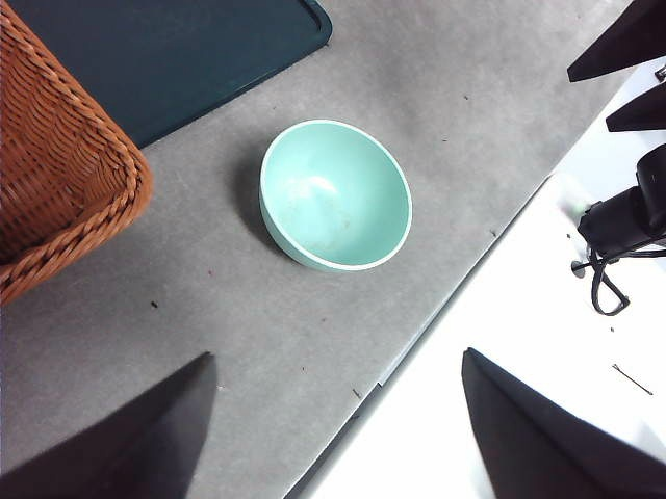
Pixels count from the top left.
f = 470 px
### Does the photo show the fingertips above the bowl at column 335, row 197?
No.

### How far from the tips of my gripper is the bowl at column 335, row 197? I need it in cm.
29.0 cm.

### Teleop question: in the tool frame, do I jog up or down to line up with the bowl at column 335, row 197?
Down.

